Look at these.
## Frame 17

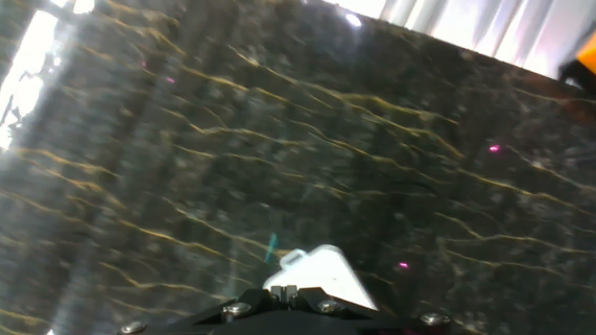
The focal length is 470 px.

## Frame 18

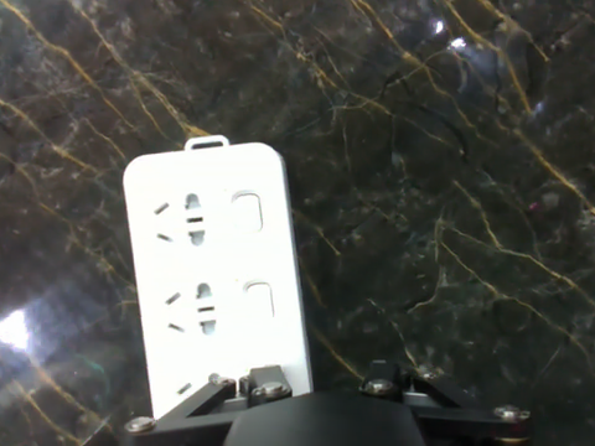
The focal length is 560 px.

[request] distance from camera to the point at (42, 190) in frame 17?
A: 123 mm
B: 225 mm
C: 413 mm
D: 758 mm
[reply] C
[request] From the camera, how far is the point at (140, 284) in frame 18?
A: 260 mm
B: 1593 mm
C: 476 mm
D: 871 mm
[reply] A
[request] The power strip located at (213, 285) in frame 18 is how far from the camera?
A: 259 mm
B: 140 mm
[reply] A
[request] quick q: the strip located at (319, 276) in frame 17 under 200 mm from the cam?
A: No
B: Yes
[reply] A
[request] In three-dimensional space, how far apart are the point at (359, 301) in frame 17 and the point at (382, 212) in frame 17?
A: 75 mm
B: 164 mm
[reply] A
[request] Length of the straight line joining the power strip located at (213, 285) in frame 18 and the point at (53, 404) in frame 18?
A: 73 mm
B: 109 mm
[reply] B
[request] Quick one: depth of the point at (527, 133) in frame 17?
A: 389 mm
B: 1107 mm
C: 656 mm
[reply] A
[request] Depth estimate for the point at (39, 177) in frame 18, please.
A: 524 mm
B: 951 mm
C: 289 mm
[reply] C
